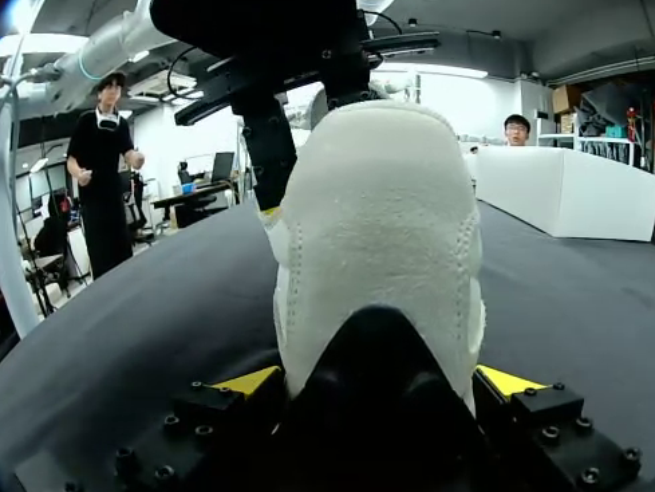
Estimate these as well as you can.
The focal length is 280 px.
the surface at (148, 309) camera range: 22.1 centimeters.
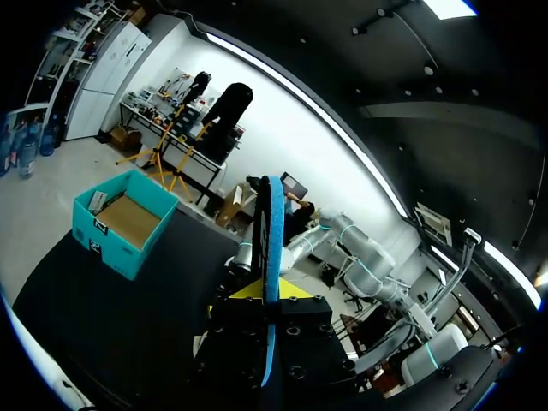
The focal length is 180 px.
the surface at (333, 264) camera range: 434.1 centimeters.
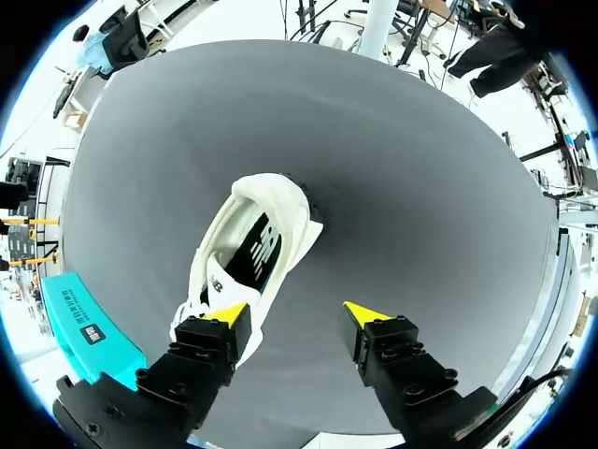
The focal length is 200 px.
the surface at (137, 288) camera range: 25.9 centimeters.
